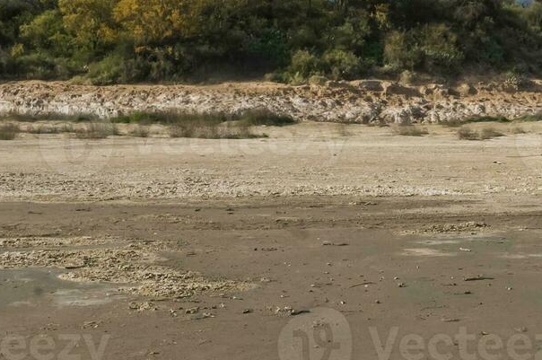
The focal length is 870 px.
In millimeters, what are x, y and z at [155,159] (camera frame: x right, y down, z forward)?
(-2366, -436, 18515)

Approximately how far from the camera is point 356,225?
398 inches

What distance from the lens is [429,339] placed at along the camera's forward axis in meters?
5.62

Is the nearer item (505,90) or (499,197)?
(499,197)

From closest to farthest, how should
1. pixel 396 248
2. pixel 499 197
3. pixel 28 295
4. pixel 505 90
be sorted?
pixel 28 295 < pixel 396 248 < pixel 499 197 < pixel 505 90

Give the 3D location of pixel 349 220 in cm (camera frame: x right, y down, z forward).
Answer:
(96, 49, 1053)

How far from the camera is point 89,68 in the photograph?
36.9 meters

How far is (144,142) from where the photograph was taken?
23057 mm

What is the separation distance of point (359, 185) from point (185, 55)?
77.3ft

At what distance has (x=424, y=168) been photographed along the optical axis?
655 inches

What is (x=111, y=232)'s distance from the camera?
9.77 meters

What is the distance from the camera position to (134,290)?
7.03m

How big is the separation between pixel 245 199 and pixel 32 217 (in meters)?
3.01

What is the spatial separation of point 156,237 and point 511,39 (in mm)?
33789

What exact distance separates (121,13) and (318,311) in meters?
33.1

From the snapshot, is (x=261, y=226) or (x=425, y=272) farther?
(x=261, y=226)

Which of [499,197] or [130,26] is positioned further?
[130,26]

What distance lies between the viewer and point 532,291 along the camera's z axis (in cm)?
675

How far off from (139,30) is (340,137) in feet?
49.8

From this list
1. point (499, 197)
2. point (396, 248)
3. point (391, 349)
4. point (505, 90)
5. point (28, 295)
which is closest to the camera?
point (391, 349)

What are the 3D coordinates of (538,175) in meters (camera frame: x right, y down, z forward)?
(4.88, -0.08, 15.34)

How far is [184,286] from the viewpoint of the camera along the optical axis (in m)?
7.12

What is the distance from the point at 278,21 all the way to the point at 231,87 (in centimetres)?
701
